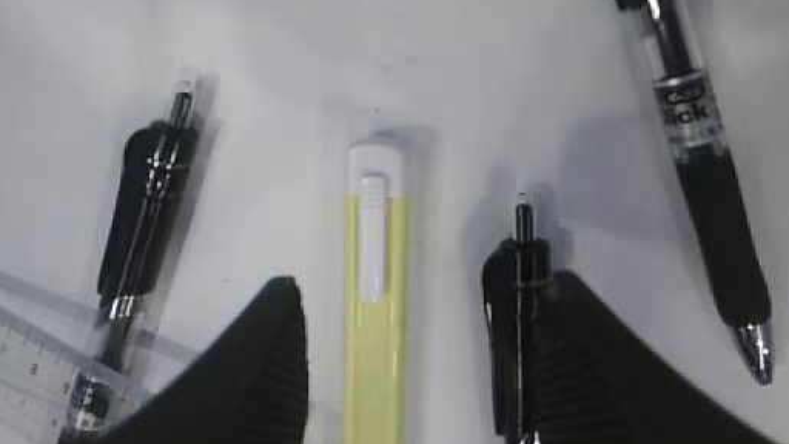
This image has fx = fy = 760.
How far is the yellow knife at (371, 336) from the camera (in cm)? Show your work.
Physical span ~ 1.4 cm
Edges: (347, 336), (407, 337)
Span in the image = sqrt((407 - 347)**2 + (337 - 336)**2) = 60 px
Distance from the camera = focal length * physical span / span in the image = 760 * 1.4 / 60 = 17.7 cm
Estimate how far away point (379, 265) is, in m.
0.174
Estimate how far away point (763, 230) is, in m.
0.173
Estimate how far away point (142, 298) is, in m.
0.190
